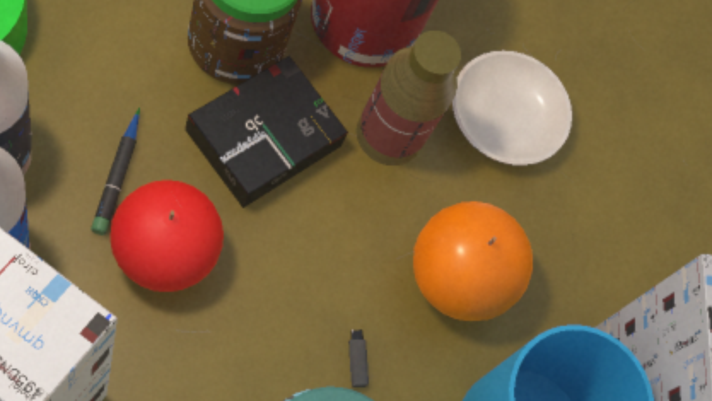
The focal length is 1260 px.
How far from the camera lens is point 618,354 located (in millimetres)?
751

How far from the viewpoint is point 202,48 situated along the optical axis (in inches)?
33.13

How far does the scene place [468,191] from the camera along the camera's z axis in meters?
0.88

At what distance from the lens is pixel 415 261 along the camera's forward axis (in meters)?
0.81
